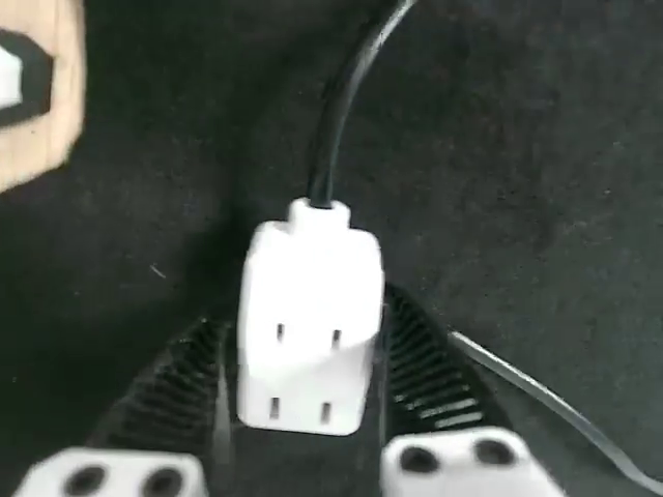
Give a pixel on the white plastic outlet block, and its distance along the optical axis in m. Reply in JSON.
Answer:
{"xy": [308, 290], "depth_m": 0.109}

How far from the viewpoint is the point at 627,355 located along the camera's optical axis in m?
0.171

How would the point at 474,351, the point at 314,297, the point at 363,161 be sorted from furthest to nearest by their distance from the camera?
the point at 474,351 → the point at 363,161 → the point at 314,297

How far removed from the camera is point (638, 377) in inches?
6.91

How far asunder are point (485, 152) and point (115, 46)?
102 mm

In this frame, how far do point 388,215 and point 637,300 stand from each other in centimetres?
9.6

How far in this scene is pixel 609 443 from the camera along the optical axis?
7.31 inches

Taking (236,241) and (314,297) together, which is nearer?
(314,297)

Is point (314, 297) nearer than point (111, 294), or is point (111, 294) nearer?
point (314, 297)

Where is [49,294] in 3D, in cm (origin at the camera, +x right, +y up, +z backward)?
(-7.9, -1.5, -13.6)

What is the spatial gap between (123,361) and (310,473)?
78 millimetres

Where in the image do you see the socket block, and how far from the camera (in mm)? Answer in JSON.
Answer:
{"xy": [306, 259], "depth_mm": 109}

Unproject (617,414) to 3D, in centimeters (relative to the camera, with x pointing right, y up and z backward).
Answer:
(11.2, -6.7, -18.1)

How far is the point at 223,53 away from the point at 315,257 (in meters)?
0.057

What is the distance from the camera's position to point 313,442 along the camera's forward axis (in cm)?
16.6

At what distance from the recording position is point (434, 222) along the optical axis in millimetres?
142

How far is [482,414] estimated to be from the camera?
0.087 meters

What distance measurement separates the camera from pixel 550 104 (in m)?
0.133

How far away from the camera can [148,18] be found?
0.114 metres
